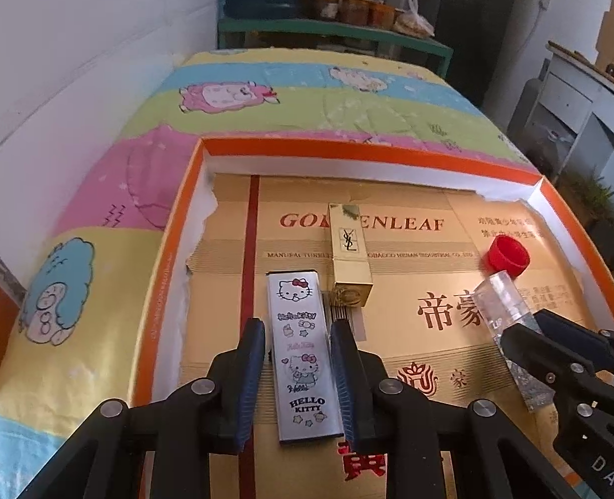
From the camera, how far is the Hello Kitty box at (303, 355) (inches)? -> Estimated at 4.7 inches.
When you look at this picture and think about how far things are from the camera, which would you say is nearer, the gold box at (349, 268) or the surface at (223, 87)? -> That would be the gold box at (349, 268).
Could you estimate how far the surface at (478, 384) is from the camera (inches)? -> I'd estimate 5.0 inches.
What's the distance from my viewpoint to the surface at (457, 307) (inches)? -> It's 6.1 inches away.
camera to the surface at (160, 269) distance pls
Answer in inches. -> That's 4.7 inches.
